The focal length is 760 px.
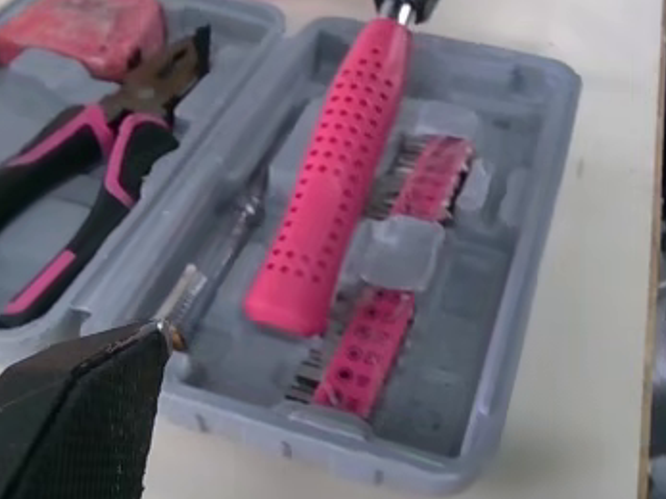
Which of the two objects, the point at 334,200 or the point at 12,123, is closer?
the point at 334,200

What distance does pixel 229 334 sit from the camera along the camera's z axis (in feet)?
0.743

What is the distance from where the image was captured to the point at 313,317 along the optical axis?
0.201 m

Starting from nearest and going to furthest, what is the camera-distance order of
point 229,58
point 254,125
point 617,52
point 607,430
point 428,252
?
1. point 607,430
2. point 428,252
3. point 254,125
4. point 229,58
5. point 617,52

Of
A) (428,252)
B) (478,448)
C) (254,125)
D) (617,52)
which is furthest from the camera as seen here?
(617,52)

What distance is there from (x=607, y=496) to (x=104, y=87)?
0.773 ft

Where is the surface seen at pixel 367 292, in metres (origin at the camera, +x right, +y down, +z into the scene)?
(0.011, 0.013, 0.230)

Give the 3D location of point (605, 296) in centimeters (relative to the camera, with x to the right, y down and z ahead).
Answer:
(9.3, 1.6, 25.0)

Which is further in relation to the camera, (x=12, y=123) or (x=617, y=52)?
(x=617, y=52)

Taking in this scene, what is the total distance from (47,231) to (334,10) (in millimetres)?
192

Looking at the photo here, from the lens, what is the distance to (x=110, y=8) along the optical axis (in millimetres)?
327

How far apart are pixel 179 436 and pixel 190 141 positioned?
0.373 feet

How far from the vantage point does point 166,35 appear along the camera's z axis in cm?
34.0

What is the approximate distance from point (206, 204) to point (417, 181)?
2.88 inches

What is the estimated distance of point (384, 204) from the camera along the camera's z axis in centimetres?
26.5

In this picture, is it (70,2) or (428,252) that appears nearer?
(428,252)

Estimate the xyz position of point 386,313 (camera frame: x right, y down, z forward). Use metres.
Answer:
(0.016, 0.019, 0.223)

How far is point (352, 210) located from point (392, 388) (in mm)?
53

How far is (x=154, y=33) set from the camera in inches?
12.89

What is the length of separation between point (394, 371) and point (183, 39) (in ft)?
0.588

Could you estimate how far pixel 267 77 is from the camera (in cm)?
29.7

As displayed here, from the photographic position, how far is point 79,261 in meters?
0.236

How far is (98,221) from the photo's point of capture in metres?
0.248
